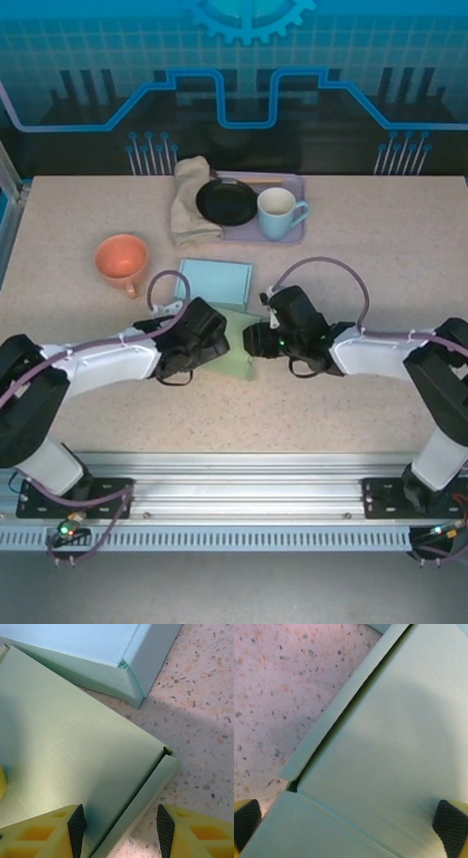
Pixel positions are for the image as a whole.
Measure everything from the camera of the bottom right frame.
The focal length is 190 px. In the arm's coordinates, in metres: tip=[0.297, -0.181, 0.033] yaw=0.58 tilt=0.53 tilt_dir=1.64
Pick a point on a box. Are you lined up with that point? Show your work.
Box: at (384, 736)
Spot straight below the gripper: (347, 810)
Offset right in the image ≈ 0.017 m
Offset up in the image ≈ 0.037 m
Image right, in the arm's axes = (cos(yaw), sin(yaw)) = (cos(0.58), sin(0.58)) = (0.836, 0.548)
Image up, in the arm's axes = (-sin(yaw), cos(yaw)) = (-0.548, 0.836)
Move = offset right · image right + offset up · image up = 0.017 · (0.836, 0.548) + 0.037 · (-0.548, 0.836) = (-0.006, 0.040) m
New position = tip + move = (0.297, -0.181) + (-0.006, 0.040) = (0.291, -0.141) m
Distance to move = √((-0.006)² + 0.040²) = 0.040 m
Lined up (within 0.02 m)? 0.040 ≥ 0.02, so no
